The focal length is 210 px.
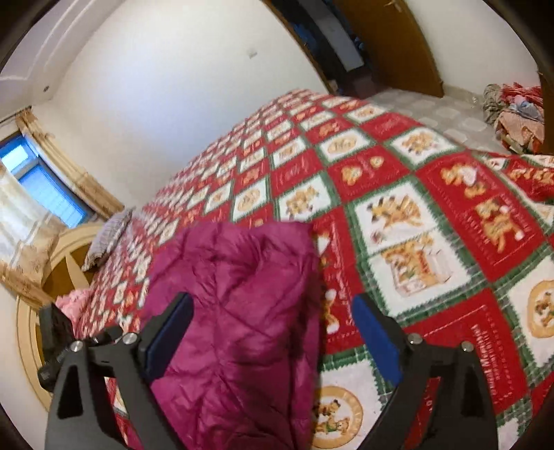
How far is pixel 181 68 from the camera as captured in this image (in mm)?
1339

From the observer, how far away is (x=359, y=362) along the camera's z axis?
0.115m

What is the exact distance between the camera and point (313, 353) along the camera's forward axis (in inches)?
5.03

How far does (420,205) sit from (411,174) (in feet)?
0.161

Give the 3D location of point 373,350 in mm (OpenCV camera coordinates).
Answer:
(48, 53, 80)

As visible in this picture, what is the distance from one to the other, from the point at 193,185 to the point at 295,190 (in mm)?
505

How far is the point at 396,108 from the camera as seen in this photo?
1321 mm

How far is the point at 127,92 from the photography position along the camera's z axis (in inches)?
52.49

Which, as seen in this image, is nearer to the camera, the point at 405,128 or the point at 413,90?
the point at 405,128

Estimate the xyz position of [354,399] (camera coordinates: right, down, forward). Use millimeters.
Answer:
(54, 106, 100)

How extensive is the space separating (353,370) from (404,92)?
7.823 feet

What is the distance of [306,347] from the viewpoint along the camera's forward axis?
0.129m

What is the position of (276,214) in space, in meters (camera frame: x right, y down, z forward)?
(0.007, -0.029, 0.286)

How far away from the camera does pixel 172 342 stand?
82 mm

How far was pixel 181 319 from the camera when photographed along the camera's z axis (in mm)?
94

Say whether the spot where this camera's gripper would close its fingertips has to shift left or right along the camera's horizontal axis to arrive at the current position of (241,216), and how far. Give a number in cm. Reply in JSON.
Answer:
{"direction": "left", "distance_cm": 5.0}

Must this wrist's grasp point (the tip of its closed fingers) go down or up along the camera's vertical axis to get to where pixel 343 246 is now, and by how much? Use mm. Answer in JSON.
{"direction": "up", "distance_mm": 27}

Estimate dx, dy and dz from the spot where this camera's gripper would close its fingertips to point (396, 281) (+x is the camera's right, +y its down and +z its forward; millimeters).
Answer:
(93, -2, 7)

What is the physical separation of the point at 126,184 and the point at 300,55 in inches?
88.14

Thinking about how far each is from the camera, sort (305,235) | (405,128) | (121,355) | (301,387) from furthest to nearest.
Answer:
(405,128)
(305,235)
(301,387)
(121,355)

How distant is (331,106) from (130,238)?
1.049 m

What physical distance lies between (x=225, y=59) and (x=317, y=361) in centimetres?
211.6

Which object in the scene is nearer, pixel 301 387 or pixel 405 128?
pixel 301 387

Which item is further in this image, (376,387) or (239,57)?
(239,57)

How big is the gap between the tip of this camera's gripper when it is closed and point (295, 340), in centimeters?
4.0

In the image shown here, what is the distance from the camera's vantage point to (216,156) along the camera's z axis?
2.612 ft

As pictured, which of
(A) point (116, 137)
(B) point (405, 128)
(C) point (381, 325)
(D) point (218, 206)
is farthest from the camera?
(A) point (116, 137)
